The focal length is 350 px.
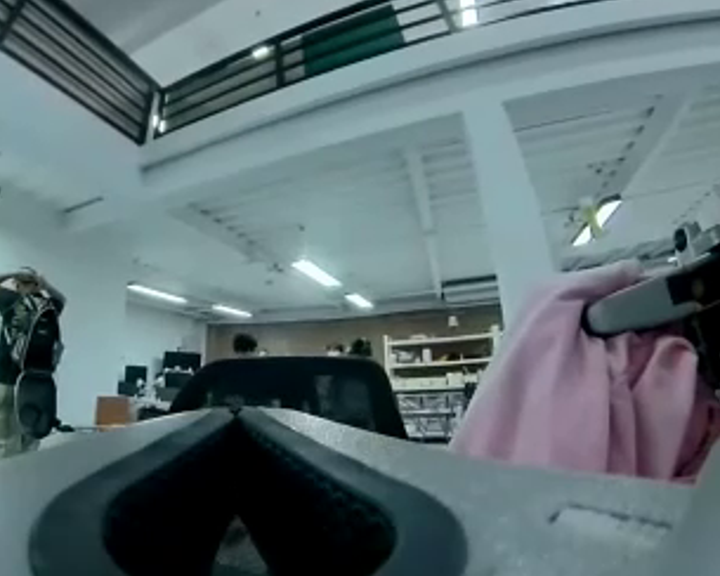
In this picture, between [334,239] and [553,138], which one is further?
[334,239]

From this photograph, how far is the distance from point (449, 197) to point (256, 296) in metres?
4.497

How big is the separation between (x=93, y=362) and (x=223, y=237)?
202.0cm

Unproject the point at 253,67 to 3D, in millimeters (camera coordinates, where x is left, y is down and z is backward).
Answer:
(814, -1890, -2589)

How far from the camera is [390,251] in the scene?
4874 mm

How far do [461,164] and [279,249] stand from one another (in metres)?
2.519

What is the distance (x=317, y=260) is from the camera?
5.009m

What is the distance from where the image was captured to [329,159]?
2211 millimetres

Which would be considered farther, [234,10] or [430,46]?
[234,10]

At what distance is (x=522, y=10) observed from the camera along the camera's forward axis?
86.70 inches

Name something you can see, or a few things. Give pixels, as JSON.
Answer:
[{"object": "garment", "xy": [584, 388]}]

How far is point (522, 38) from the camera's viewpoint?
1758 millimetres

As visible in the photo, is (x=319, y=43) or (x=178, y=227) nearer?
(x=319, y=43)

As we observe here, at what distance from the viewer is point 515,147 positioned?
1.826 metres

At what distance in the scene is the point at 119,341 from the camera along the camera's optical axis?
3.528 metres

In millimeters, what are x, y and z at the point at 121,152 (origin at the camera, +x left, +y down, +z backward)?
(1788, -1028, -2172)

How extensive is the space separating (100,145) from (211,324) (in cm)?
610.5

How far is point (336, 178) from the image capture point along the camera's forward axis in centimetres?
294.9
